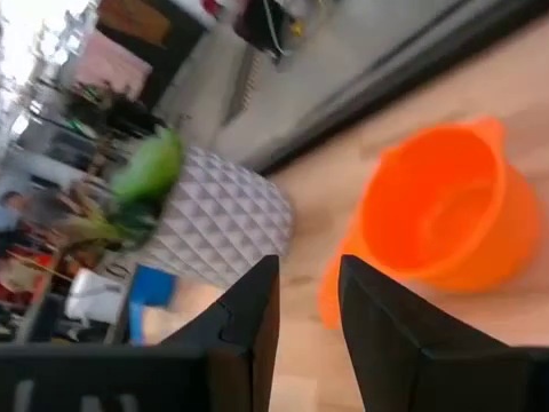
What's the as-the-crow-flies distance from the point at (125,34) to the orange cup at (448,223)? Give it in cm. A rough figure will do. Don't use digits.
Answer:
Five hundred thirty-five centimetres
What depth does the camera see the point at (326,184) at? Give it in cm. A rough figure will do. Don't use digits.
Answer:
Thirty-seven centimetres
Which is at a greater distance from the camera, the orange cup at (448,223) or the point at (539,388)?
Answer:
The orange cup at (448,223)
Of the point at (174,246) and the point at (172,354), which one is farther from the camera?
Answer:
The point at (174,246)
